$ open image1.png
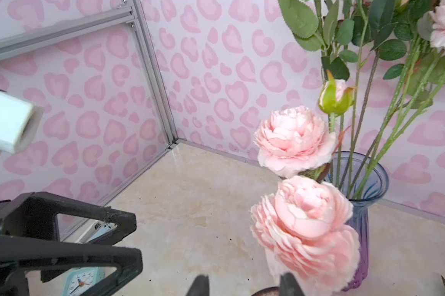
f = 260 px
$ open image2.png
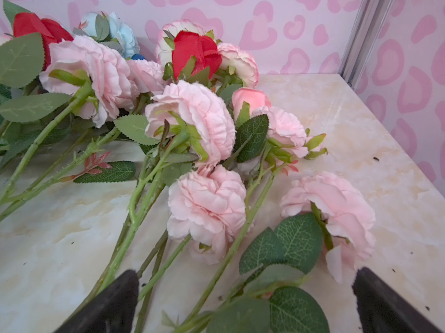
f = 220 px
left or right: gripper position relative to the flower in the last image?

Right

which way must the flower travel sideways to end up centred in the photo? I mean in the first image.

Left

